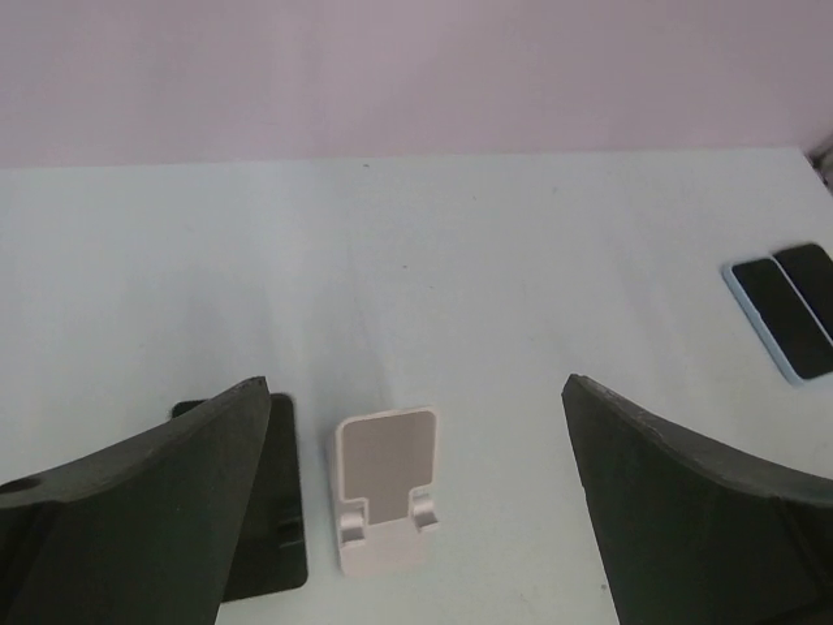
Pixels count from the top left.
Relative to the end effector, the white phone stand located at (387, 490) falls on the left.
Seen from the wrist camera, the black stand located at (276, 520) is offset from the fingertips by 8.8 centimetres left.
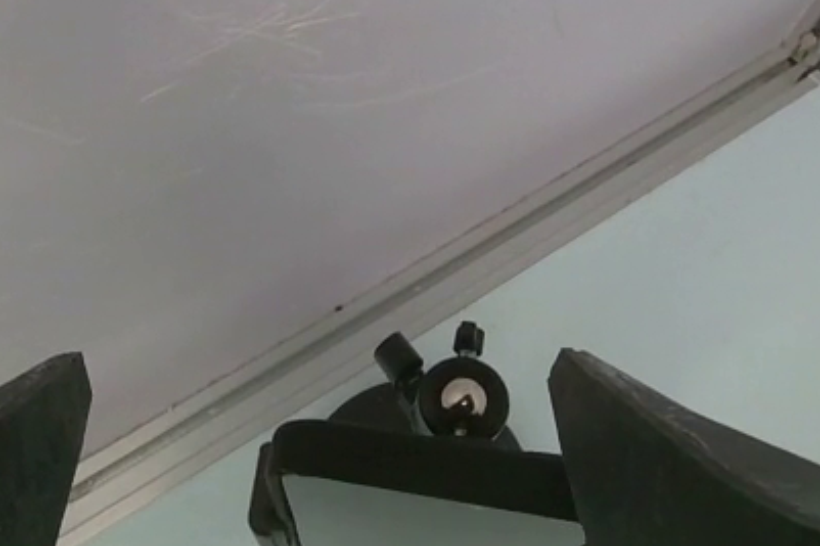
Relative to the end effector, the round-based black holder located at (414, 526) falls on the right.
Seen from the wrist camera, the wall rail located at (587, 199) is offset from the fingertips by 16.3 centimetres right.
